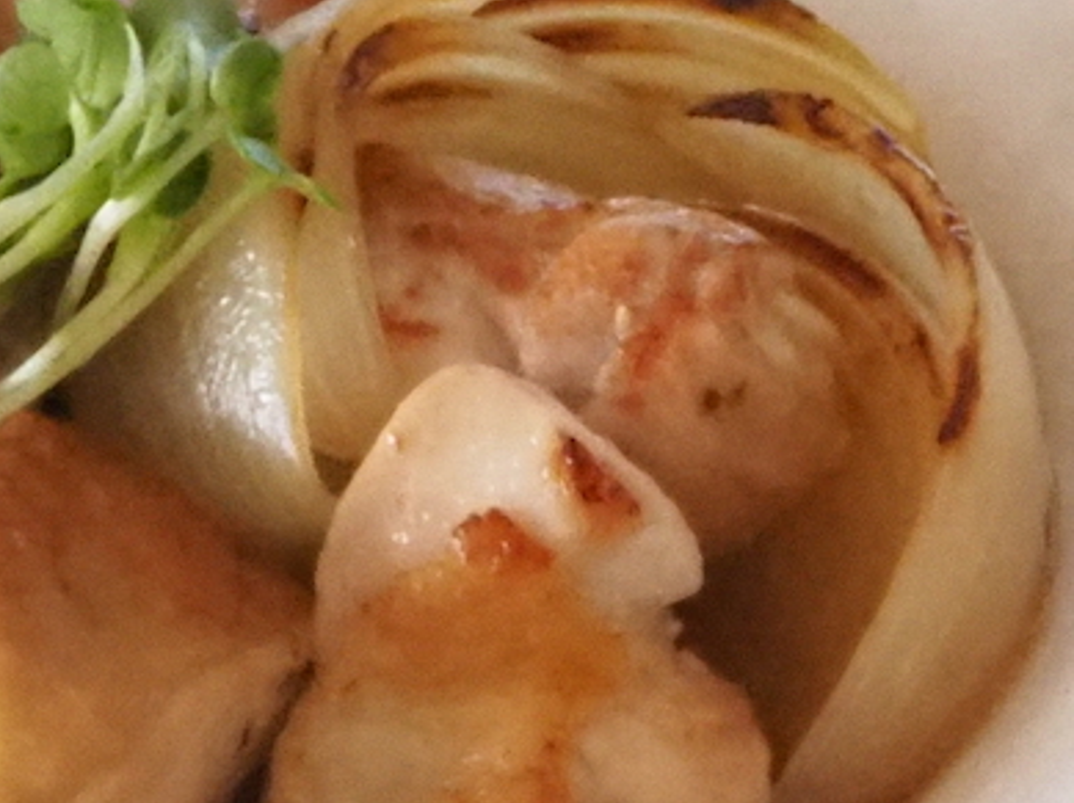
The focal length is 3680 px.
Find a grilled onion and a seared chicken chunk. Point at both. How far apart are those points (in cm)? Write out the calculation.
Grilled onion: pixel (702, 136), depth ~ 33.6 cm
Seared chicken chunk: pixel (484, 743), depth ~ 29.5 cm
Gap in the image plane ~ 5.6 cm
Depth gap = 33.6 - 29.5 = 4.1 cm
Straight-line distance = sqrt(gap in the image plane**2 + depth gap**2) = sqrt(5.6**2 + 4.1**2) = 6.9 cm
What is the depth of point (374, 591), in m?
0.31
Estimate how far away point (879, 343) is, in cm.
32.2
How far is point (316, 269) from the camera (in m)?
0.32
